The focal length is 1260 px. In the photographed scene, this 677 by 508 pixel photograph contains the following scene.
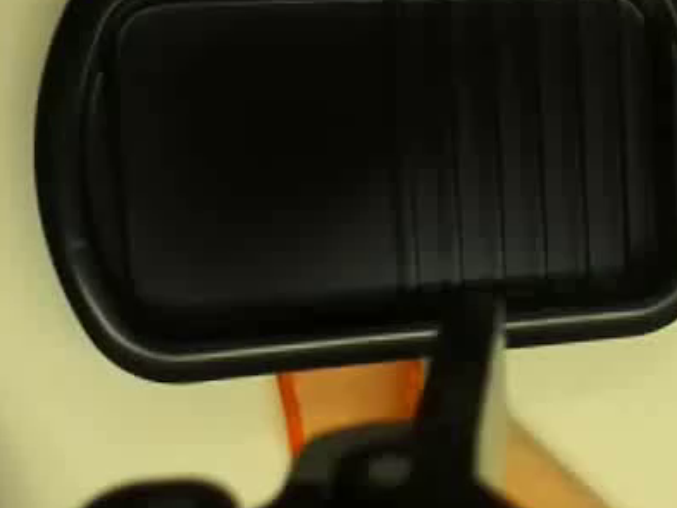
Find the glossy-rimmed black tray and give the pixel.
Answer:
(383, 157)

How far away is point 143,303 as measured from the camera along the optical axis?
49.1 centimetres

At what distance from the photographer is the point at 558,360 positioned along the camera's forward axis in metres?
0.516

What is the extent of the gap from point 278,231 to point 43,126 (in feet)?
0.296

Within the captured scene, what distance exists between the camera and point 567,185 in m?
0.498

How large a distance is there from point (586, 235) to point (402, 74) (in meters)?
0.097

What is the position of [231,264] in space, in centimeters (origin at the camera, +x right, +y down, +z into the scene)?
(-3.8, 0.3, 49.4)

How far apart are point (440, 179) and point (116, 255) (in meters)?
0.122

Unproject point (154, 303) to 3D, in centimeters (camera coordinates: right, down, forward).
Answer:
(-6.6, 1.8, 49.3)

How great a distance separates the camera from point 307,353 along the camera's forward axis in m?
0.490

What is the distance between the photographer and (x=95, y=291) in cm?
48.3

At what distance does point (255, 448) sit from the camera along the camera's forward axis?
0.515 metres

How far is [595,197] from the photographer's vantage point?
1.638 feet

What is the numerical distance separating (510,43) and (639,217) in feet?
0.288

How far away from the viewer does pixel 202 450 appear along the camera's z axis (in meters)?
0.514
